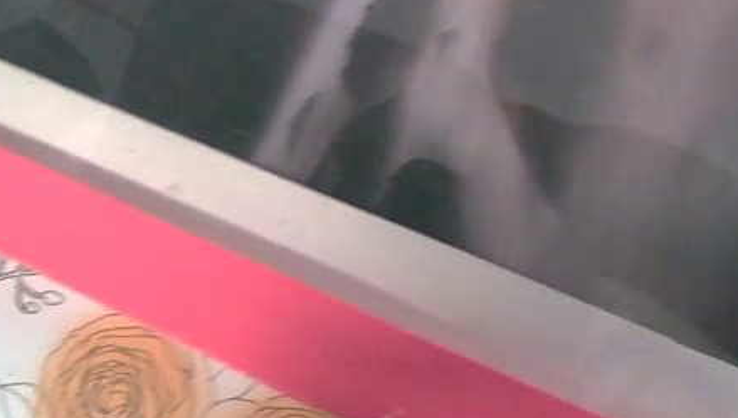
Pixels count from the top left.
> Please estimate how far the surface at x=405, y=370 lies from the surface at x=737, y=321. Report lengths in cm. Digits only.
6.6
> What depth would a depth sensor at the camera report for the surface at x=733, y=67 in cm? Digits only.
15.8
> The surface at x=737, y=321 or the surface at x=407, y=14, which one's closer?
surface at x=737, y=321
> How far is the surface at x=405, y=370 from me, looking through this camera in cm? Digits only.
14.7
> Where along the depth axis is the surface at x=54, y=91, counting from the camera in cm? Digits only.
17.6
